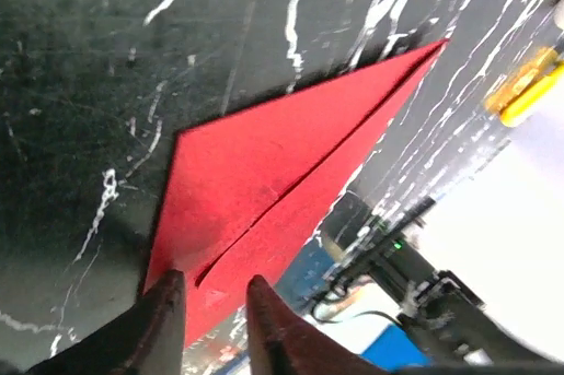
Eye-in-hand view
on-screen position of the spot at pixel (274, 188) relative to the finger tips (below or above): above
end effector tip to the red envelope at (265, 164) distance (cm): 4
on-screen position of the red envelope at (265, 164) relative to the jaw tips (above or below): above
